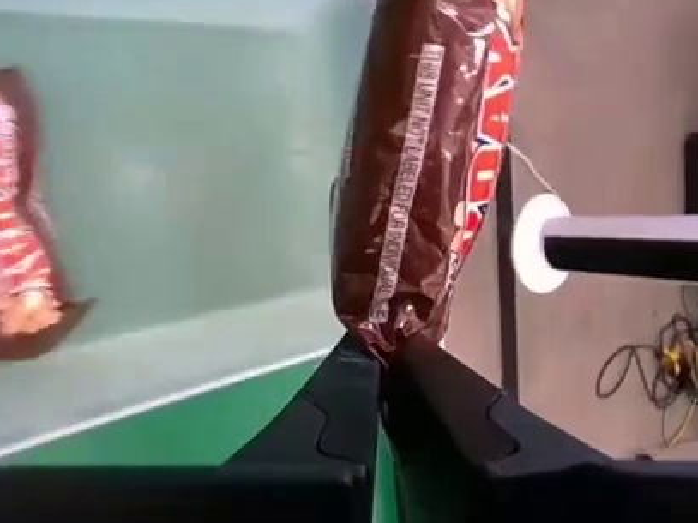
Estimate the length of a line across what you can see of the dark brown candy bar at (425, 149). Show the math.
Actual span ~ 2.5 cm
Endpoints: (350, 132), (500, 167)
Apparent span = sqrt((500 - 350)**2 + (167 - 132)**2) = 154 px
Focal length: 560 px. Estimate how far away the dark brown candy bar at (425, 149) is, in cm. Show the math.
Depth = focal length * actual span / apparent span = 560 * 2.5 / 154 = 9.1 cm
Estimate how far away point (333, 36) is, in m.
0.243
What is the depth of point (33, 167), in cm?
17.0
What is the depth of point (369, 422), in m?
0.068
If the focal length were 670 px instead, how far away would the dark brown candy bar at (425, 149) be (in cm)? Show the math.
Depth = focal length * actual span / apparent span = 670 * 2.5 / 154 = 10.9 cm
